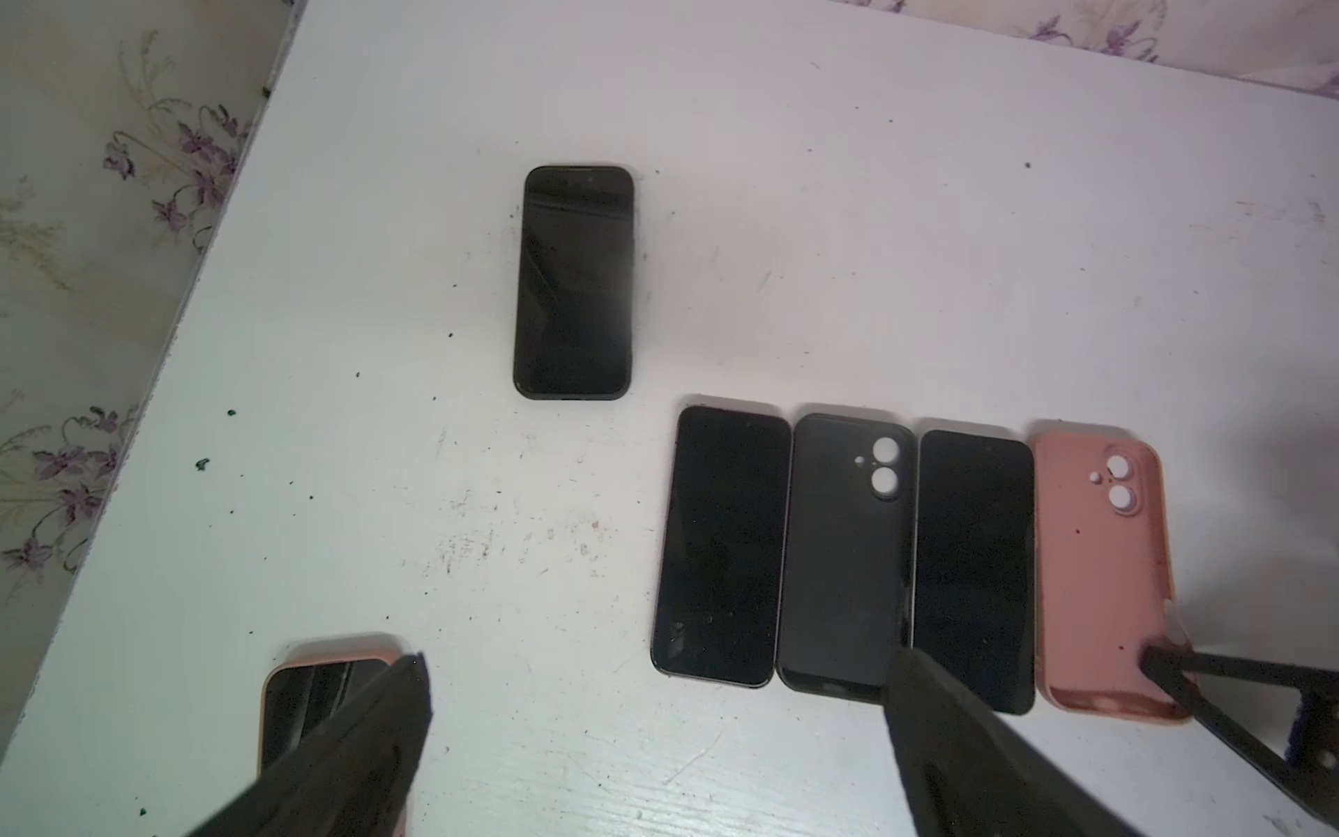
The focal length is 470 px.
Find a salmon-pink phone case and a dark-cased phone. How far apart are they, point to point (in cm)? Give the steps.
Salmon-pink phone case: pixel (1104, 570), depth ≈ 28.4 cm
Dark-cased phone: pixel (574, 298), depth ≈ 30.5 cm
Gap across the image ≈ 36.1 cm
Depth gap = 30.5 - 28.4 = 2.1 cm
Straight-line distance = sqrt(gap across the image^2 + depth gap^2) = sqrt(36.1^2 + 2.1^2) = 36.2 cm
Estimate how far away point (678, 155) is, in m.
0.336
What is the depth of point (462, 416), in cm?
29.8
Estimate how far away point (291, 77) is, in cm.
34.3
